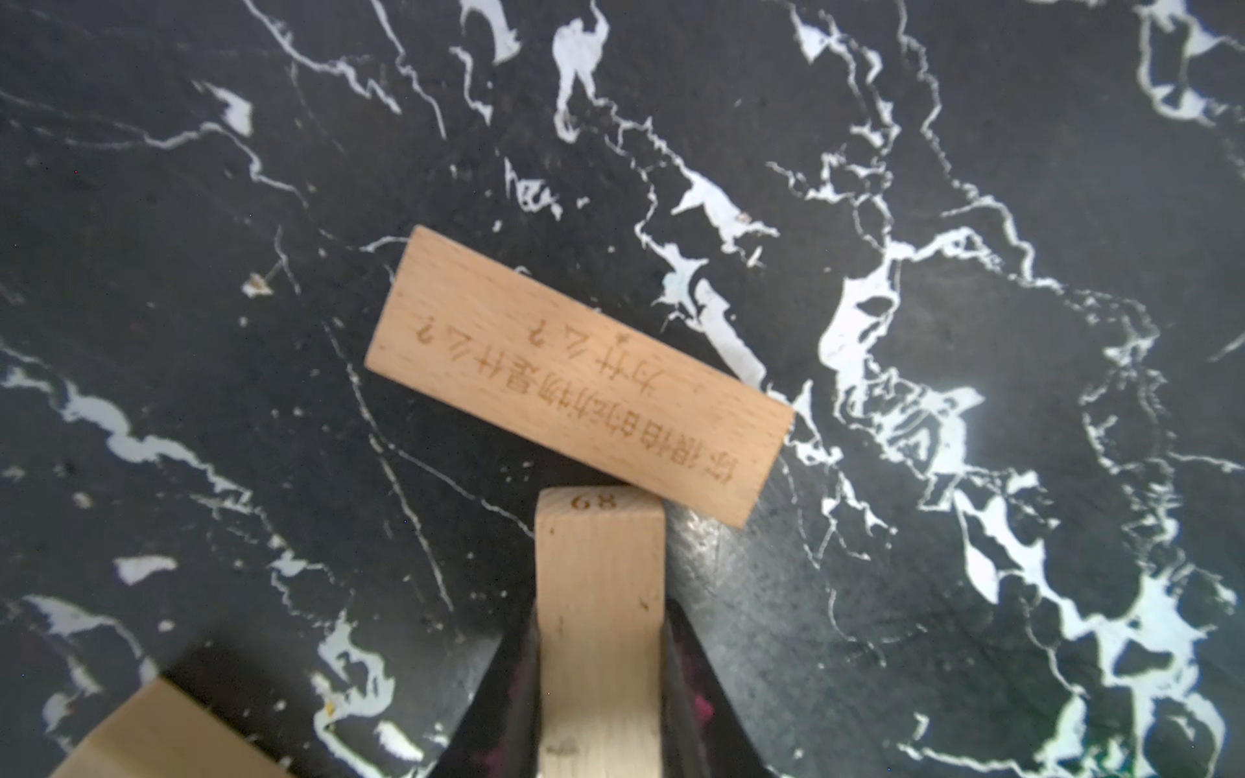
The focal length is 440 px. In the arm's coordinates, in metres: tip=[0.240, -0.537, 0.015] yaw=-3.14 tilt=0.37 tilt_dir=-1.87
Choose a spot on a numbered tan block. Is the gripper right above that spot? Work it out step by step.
Numbered tan block: pixel (598, 566)
Where the gripper would land: (610, 627)
Gap right in the image ≈ -0.003 m
Gap up in the image ≈ 0.020 m
Image right, in the arm's axes = (cos(yaw), sin(yaw)) = (cos(-3.14), sin(-3.14)) = (-1.000, -0.002)
Image up, in the arm's axes = (-sin(yaw), cos(yaw)) = (0.002, -1.000)
Move = gap right × image right + gap up × image up = -0.003 × (-1.000, -0.002) + 0.020 × (0.002, -1.000) = (0.003, -0.020) m
Goal = tip + move = (0.240, -0.537) + (0.003, -0.020) = (0.243, -0.557) m
Distance to move = √(0.003² + (-0.020)²) = 0.02022 m
Lined up (within 0.02 m)? 0.02022 ≥ 0.02, so no
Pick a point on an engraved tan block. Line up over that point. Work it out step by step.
Engraved tan block: pixel (579, 378)
Where the gripper would land: (610, 627)
Gap right in the image ≈ -0.006 m
Gap up in the image ≈ 0.053 m
Image right, in the arm's axes = (cos(yaw), sin(yaw)) = (cos(-3.14), sin(-3.14)) = (-1.000, -0.002)
Image up, in the arm's axes = (-sin(yaw), cos(yaw)) = (0.002, -1.000)
Move = gap right × image right + gap up × image up = -0.006 × (-1.000, -0.002) + 0.053 × (0.002, -1.000) = (0.006, -0.053) m
Goal = tip + move = (0.240, -0.537) + (0.006, -0.053) = (0.246, -0.590) m
Distance to move = √(0.006² + (-0.053)²) = 0.053 m
Lined up already (within 0.02 m)? 0.053 ≥ 0.02, so no
